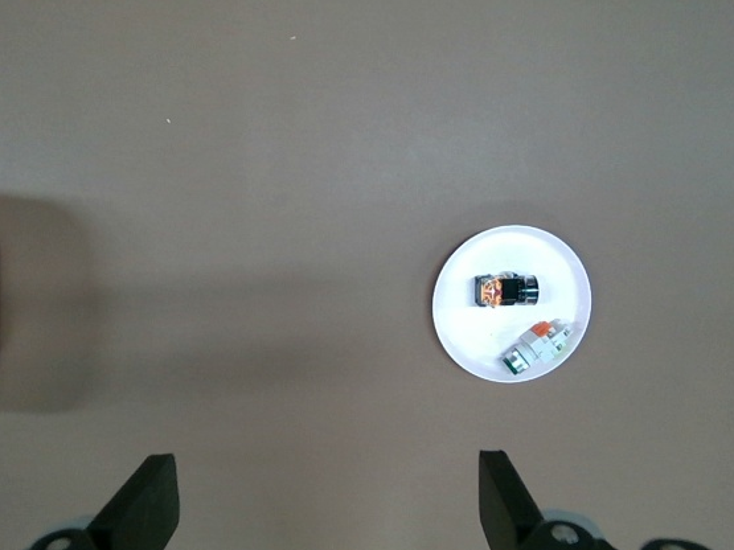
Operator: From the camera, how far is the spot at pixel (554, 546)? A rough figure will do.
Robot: Around 4in.
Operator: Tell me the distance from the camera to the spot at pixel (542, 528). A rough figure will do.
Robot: Around 4in.
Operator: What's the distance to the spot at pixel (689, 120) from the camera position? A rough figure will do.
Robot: Around 23in.
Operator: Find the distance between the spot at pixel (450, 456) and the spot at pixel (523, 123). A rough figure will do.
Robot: Around 16in.
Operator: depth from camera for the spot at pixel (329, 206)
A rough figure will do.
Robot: Around 23in.
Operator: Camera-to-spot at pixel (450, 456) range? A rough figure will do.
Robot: Around 25in.
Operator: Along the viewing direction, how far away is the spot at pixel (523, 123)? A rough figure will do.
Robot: Around 23in.
